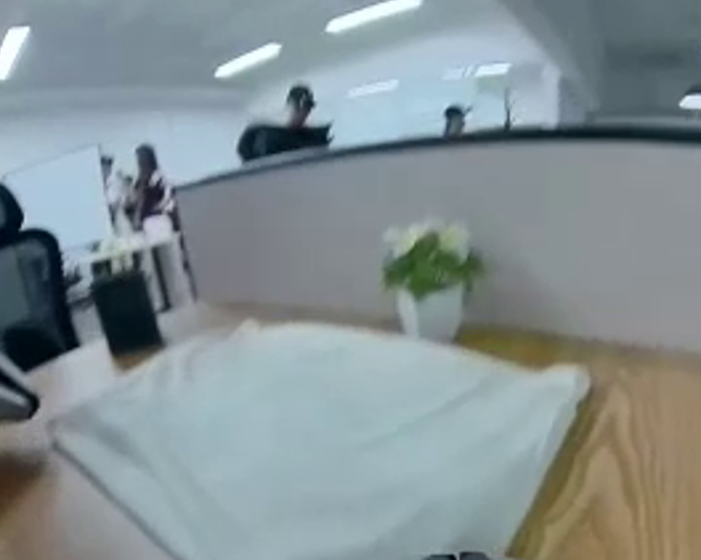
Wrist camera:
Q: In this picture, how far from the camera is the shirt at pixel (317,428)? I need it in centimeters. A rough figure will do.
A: 32 centimeters
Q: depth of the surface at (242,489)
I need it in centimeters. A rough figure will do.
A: 26 centimeters
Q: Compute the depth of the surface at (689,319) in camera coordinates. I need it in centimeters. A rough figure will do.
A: 36 centimeters
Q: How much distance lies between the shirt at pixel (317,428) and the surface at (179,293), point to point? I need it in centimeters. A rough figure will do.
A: 416 centimeters
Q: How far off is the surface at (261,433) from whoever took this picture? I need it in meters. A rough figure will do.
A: 0.33 meters
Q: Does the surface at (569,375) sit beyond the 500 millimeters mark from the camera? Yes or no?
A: No
